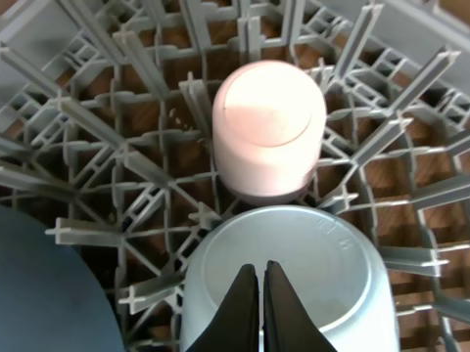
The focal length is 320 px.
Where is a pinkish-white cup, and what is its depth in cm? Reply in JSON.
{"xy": [269, 115], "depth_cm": 15.6}
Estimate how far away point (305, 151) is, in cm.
16.2
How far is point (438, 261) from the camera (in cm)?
15.5
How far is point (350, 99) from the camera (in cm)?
25.5
